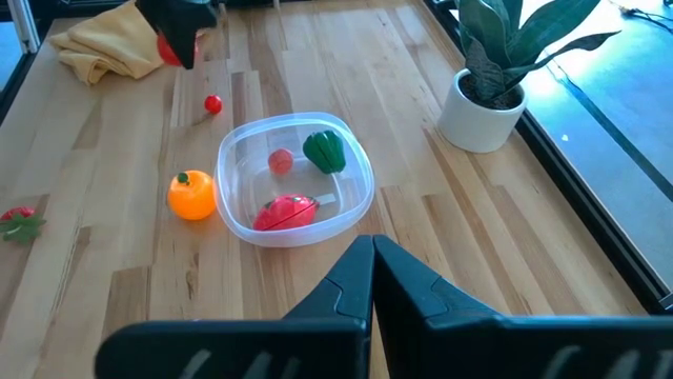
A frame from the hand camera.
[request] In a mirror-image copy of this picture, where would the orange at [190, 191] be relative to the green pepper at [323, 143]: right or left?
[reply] right
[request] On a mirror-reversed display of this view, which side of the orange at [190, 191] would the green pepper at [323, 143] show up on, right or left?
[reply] left
